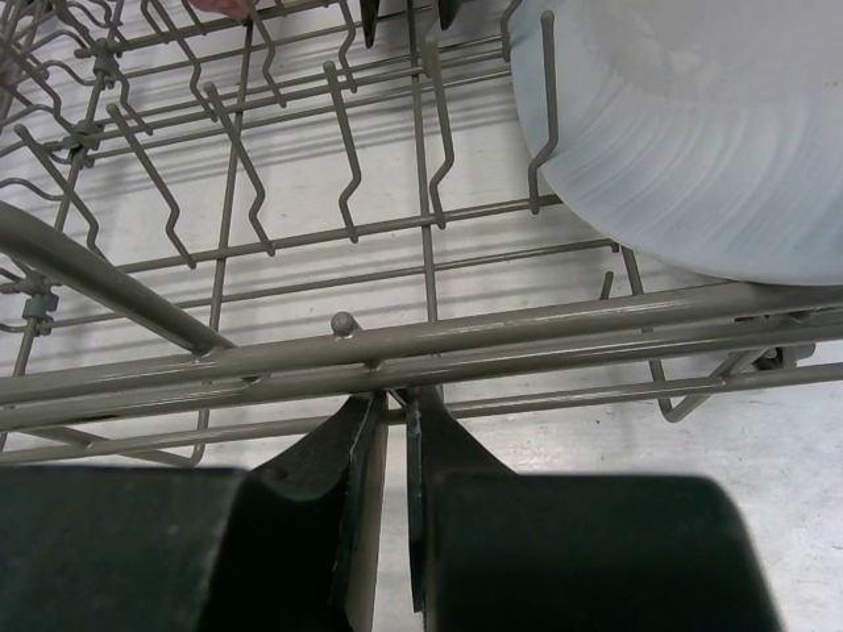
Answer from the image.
Operator: Give me the fingertip distance to the dish rack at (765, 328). Answer in cm. Digits only.
Robot: 9.2
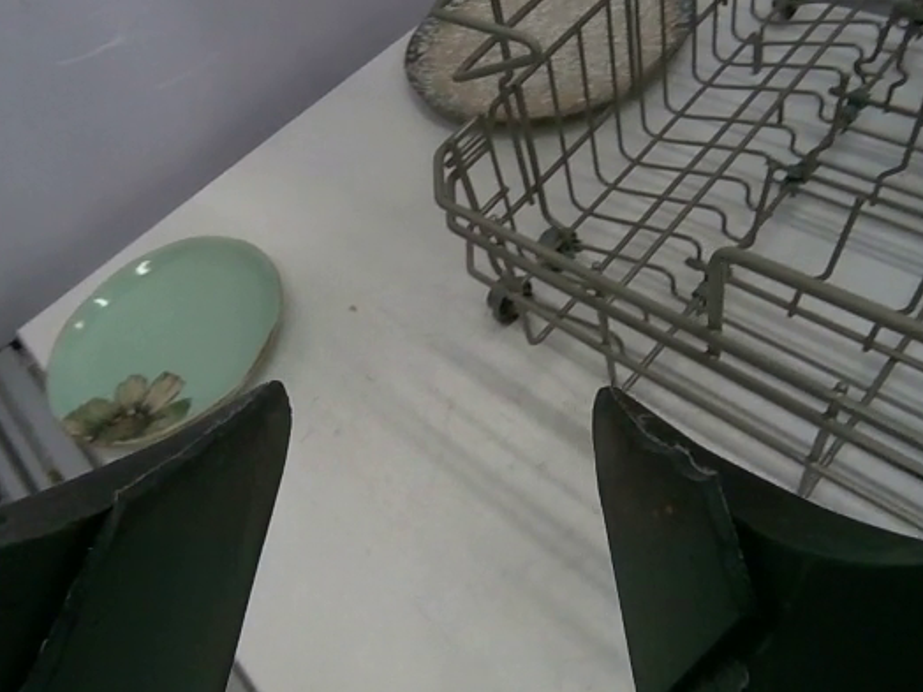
Operator: Give me the fingertip distance to the dish rack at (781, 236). Answer in cm. Digits only.
Robot: 39.7
